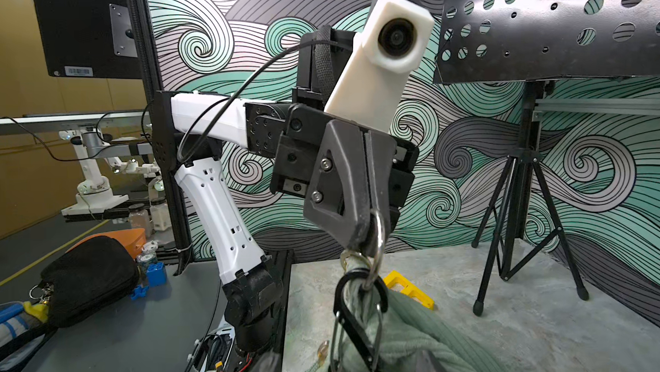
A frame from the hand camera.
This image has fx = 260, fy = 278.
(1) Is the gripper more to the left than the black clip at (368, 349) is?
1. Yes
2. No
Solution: 1.
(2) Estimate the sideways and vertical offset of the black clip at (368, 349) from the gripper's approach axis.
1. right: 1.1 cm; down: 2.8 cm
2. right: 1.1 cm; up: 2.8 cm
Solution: 1.
